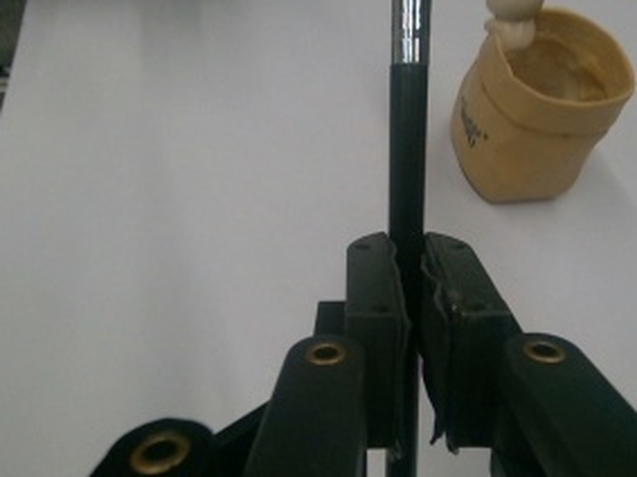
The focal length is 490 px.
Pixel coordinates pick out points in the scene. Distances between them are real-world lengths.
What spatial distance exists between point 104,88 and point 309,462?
1.029 ft

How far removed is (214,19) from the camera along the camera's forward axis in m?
0.356

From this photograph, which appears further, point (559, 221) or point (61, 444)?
point (559, 221)

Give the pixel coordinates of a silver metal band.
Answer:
[410,25]

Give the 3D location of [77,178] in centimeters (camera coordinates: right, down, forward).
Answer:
(-12.6, -3.1, 26.9)

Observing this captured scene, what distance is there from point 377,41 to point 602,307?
0.234 meters

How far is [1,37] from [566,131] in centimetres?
172.3

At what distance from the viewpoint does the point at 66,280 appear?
0.235 m

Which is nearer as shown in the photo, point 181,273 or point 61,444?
point 61,444

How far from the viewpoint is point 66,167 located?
0.274 m

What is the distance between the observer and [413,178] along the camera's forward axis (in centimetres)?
8.7

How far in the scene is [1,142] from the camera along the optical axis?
28.3 cm

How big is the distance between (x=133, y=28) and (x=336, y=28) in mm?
139

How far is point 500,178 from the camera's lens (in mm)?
252

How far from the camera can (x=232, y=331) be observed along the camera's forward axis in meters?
0.223

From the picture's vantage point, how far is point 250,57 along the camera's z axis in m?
0.333

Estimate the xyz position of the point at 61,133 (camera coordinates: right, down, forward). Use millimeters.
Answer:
(-142, -58, 287)

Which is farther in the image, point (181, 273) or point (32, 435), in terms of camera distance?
point (181, 273)
